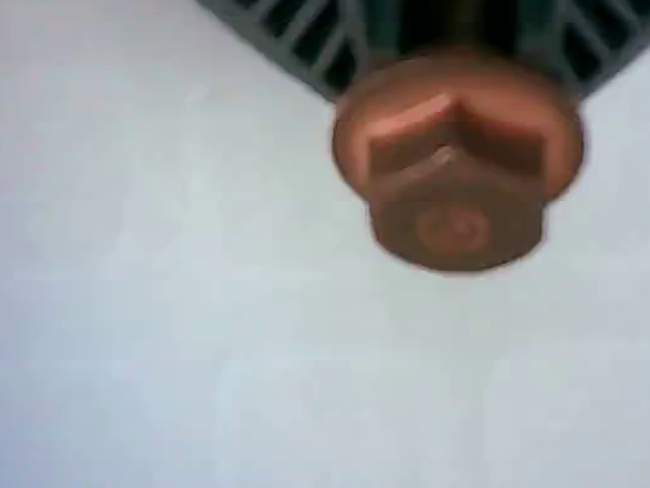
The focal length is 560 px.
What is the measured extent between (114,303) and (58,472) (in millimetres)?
84

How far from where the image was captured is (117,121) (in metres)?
0.26

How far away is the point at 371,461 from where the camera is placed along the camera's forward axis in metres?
0.29

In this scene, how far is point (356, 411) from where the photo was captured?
0.29 metres

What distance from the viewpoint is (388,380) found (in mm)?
293

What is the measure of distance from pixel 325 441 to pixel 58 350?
0.14 m

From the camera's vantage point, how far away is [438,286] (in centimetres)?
29.5

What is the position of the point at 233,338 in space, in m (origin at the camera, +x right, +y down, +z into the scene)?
(-0.045, 0.047, 0.278)

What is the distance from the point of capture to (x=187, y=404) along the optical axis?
275 millimetres

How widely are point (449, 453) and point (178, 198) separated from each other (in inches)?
7.54

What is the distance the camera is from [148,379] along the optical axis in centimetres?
27.1

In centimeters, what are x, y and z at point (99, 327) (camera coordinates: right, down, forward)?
(-10.7, 4.0, 26.6)

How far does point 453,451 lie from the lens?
30.1 cm

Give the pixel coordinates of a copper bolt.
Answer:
(454, 167)

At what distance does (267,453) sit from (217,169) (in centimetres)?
14.4
